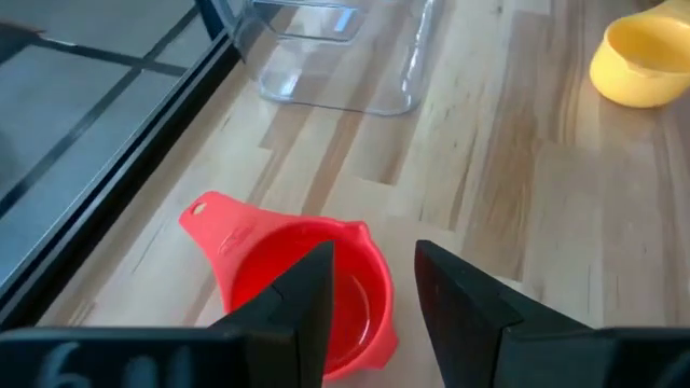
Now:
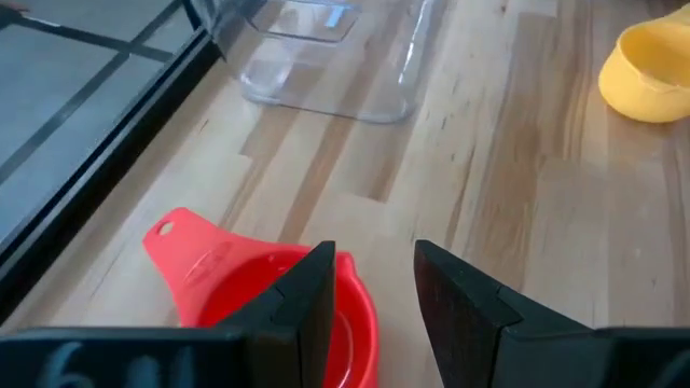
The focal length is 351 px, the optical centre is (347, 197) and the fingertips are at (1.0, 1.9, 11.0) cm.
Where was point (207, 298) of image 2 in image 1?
[240, 263]
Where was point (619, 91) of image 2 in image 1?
[608, 79]
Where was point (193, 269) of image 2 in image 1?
[226, 241]
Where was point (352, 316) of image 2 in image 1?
[366, 281]
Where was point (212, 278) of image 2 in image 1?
[244, 247]
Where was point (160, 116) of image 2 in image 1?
[183, 119]
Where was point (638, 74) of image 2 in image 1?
[625, 63]
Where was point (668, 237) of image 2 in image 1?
[659, 210]
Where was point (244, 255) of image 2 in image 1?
[271, 228]
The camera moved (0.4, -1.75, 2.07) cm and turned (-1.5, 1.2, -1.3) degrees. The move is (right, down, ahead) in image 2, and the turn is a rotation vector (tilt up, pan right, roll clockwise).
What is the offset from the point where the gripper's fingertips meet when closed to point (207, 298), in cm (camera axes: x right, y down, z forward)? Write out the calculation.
Match in image 1: (240, 263)
Lens distortion: small
With the camera's turn undone = (240, 263) rotated by (1.5, -1.2, 1.3) degrees = (231, 251)
Disparity in y = 251 − 298 = -47 px
Pixels from centre = 251 − 197 = 54 px
Depth = (focal length × move down − pixels from centre × move ahead) / disparity = (351 × (-1.75) − 54 × 2.07) / (-47) = (-614.25 − 111.78) / (-47) = -726.03 / (-47) = 15.4 cm
Right of the camera = (x − centre x) × depth / focal length = (207 − 347) × 15.4 / 351 = -6.1 cm
Down from the camera = (y − centre y) × depth / focal length = (298 − 197) × 15.4 / 351 = 4.4 cm
Offset = (right, down, depth) − fingertips = (-6.1, 4.4, 15.4) − (1.0, 1.9, 11.0) = (-7.1, 2.5, 4.4) cm
Between the fingers? no
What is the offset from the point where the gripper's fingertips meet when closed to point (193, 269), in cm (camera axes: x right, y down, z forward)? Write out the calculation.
Match in image 1: (226, 241)
Lens distortion: small
With the camera's turn undone = (226, 241) rotated by (1.5, -1.2, 1.3) degrees = (217, 229)
Disparity in y = 229 − 269 = -40 px
Pixels from centre = 229 − 197 = 32 px
Depth = (focal length × move down − pixels from centre × move ahead) / disparity = (351 × (-1.75) − 32 × 2.07) / (-40) = (-614.25 − 66.24) / (-40) = -680.49 / (-40) = 17.0 cm
Right of the camera = (x − centre x) × depth / focal length = (193 − 347) × 17.0 / 351 = -7.5 cm
Down from the camera = (y − centre y) × depth / focal length = (269 − 197) × 17.0 / 351 = 3.5 cm
Offset = (right, down, depth) − fingertips = (-7.5, 3.5, 17.0) − (1.0, 1.9, 11.0) = (-8.5, 1.6, 6.0) cm
Between the fingers? no
